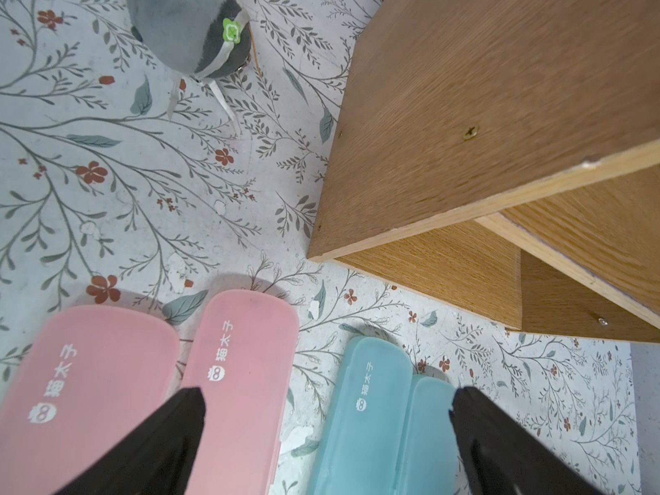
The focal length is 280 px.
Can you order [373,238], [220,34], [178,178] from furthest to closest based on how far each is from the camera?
[178,178], [220,34], [373,238]

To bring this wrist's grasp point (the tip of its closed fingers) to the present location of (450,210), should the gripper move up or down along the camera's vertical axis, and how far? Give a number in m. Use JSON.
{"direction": "up", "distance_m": 0.065}

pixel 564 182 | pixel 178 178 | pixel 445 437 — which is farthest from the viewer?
pixel 445 437

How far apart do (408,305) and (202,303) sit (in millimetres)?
203

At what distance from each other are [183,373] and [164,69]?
222 mm

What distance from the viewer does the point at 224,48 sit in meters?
0.198

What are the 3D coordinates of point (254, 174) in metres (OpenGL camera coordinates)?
(-0.066, 0.061, -0.246)

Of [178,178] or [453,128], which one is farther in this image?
[178,178]

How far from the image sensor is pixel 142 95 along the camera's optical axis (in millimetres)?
215

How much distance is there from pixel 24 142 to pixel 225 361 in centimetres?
18.5

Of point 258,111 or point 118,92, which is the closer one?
point 118,92

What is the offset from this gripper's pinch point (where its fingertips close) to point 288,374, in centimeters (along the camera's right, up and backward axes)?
(-3.4, -4.1, -11.7)

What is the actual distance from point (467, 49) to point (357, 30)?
0.244 meters

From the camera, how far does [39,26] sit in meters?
0.192

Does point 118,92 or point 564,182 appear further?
point 118,92

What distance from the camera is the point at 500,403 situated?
13.40 inches

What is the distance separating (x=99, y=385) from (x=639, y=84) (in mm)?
263

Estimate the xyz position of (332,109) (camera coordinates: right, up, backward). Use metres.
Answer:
(0.002, 0.138, -0.295)

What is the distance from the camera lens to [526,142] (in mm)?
97

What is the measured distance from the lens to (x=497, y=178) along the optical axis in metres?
0.103

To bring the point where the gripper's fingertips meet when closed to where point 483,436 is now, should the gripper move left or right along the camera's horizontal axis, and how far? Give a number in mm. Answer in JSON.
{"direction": "right", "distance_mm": 42}

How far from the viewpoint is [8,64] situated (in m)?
0.182

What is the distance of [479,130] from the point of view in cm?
11.7

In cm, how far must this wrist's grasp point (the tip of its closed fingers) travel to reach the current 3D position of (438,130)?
12.8

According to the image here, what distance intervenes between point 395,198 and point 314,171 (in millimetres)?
134

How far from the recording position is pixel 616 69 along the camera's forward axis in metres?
0.078

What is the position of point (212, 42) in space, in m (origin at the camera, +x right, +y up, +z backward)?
(-0.080, 0.133, -0.191)
